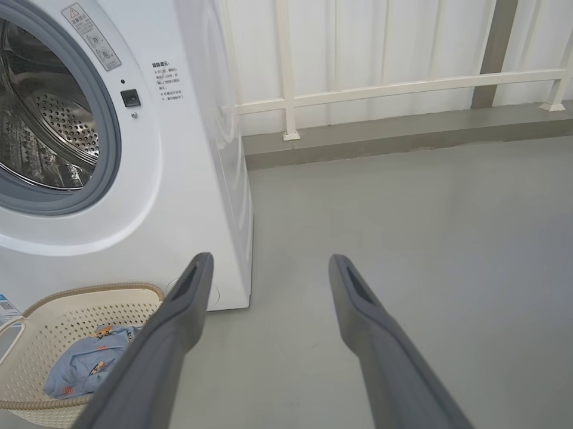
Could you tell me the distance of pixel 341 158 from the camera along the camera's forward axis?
1214mm

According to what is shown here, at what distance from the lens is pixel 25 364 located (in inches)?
18.08

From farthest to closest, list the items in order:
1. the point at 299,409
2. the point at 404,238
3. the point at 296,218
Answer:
the point at 296,218
the point at 404,238
the point at 299,409

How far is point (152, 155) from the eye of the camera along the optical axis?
41.4 cm

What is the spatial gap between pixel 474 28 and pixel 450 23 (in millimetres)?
91

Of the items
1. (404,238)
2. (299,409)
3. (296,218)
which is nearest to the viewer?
(299,409)

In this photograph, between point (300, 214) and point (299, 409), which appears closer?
point (299, 409)

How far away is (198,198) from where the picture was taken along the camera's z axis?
43.9 cm

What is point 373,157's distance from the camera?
3.877 ft

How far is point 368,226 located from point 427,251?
156 millimetres

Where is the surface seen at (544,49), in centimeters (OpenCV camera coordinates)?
(91.6, -59.0, 108.2)

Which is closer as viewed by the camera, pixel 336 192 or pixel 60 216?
pixel 60 216

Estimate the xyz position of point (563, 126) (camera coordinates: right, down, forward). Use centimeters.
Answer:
(98.7, -31.5, 110.1)

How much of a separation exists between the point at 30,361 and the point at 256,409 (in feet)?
1.316

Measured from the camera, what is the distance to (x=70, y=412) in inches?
14.44

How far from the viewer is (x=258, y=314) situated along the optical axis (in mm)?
601

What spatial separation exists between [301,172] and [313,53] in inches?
17.13

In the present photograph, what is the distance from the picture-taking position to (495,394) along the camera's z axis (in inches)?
17.58

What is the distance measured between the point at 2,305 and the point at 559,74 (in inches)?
70.71

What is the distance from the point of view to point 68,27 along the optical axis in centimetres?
31.8

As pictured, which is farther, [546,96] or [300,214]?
[546,96]

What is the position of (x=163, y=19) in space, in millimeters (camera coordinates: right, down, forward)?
(-136, -216, 312)

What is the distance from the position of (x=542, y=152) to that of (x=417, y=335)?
925mm
